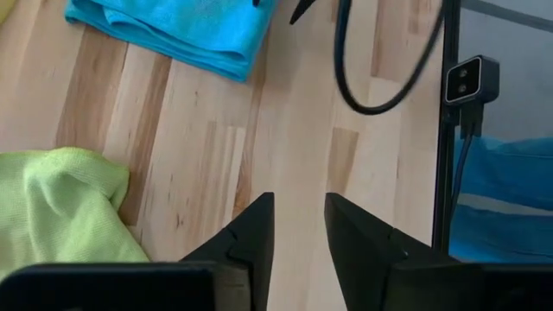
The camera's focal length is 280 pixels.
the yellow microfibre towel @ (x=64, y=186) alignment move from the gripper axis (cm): 19.2 left / 4.7 down
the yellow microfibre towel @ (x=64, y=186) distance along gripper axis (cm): 11.5
